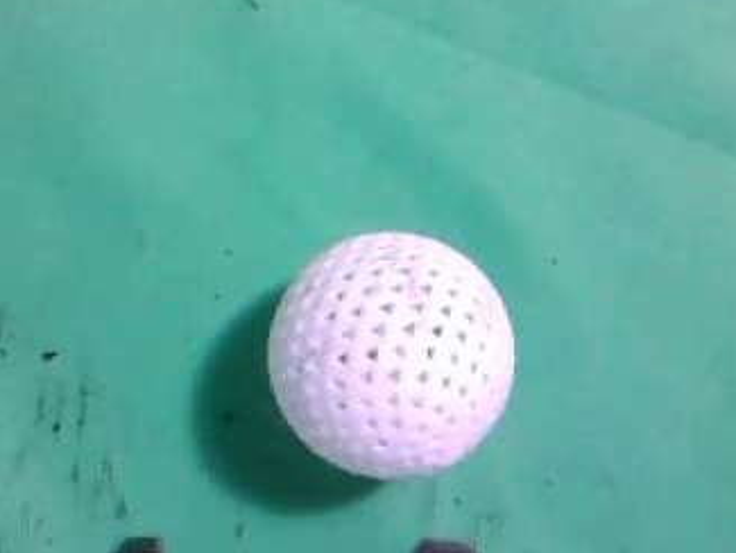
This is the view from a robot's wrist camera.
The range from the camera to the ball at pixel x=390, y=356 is 17 centimeters.
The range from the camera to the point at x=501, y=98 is 21 centimeters.
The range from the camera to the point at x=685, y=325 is 21 centimeters.
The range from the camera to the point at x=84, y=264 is 21 centimeters.
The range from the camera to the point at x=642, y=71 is 22 centimeters.
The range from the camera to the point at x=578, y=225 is 21 centimeters.
